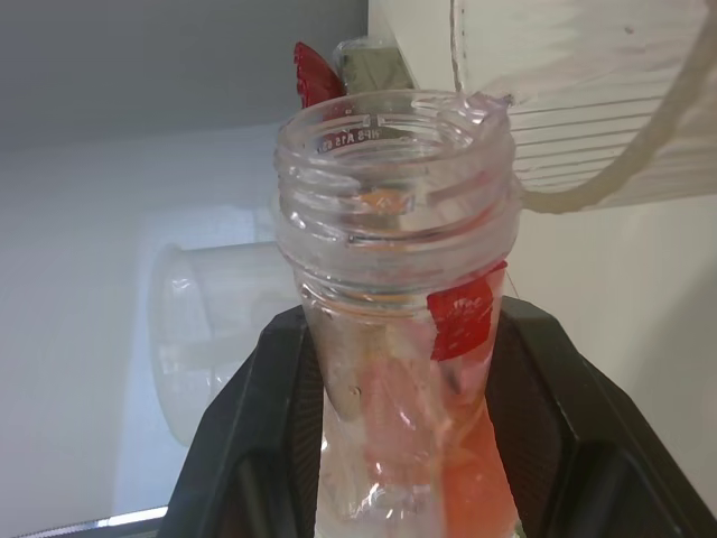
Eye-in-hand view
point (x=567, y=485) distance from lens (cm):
6
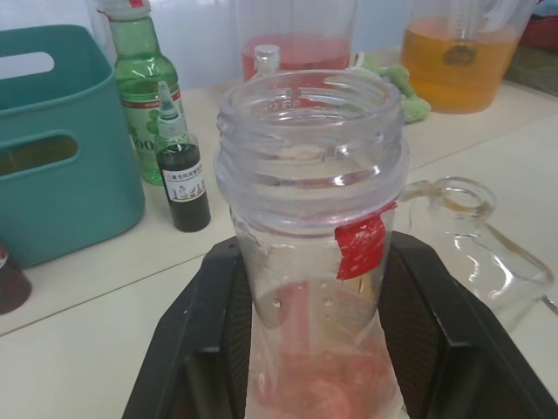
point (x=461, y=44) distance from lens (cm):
47
